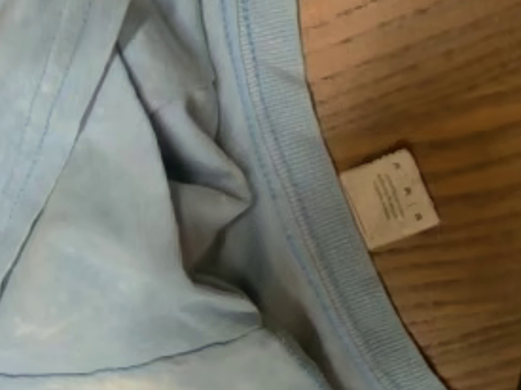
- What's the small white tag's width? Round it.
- 1 inch
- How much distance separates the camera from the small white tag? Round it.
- 8 inches
